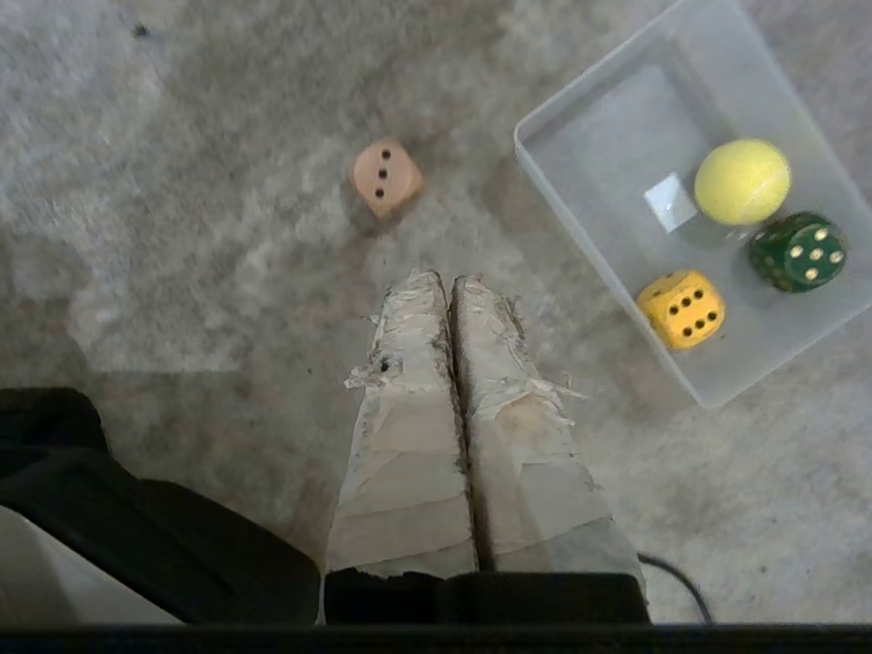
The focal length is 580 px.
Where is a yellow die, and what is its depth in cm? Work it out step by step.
Pixel: (681, 308)
Edges: (664, 277), (704, 339)
Size in the image = √((704 − 664)² + (339 − 277)²) = 74 px
Physical size ≈ 5.8 cm
Depth = focal length × physical size / size in the image = 580 × 5.8 / 74 = 45.5 cm
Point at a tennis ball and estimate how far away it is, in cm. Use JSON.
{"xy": [743, 181], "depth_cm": 43.5}
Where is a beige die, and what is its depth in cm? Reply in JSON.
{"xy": [385, 176], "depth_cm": 45.6}
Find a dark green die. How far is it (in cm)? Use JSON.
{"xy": [797, 251], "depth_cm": 44.6}
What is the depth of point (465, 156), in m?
0.496
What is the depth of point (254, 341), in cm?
52.9
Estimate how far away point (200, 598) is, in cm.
33.4
